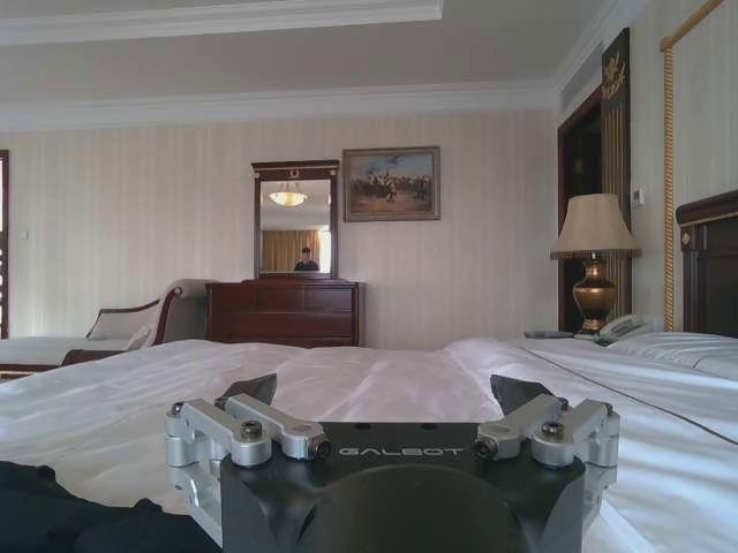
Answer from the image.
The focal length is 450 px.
(1) Estimate the camera's range to the surface at <497, 232>. I need it in metres.
Solution: 3.7
(2) Which has the larger distance to the camera, the surface at <418, 212> or the surface at <687, 122>?
Solution: surface at <418, 212>
(3) Which has the larger depth value, the surface at <669, 23> or the surface at <526, 139>?
Solution: surface at <526, 139>
(4) What distance separates the surface at <19, 442> from the camera? I need it in metres.
Solution: 0.7
(5) From the camera, how far is the surface at <390, 315>? I need it in metres.
Solution: 3.7
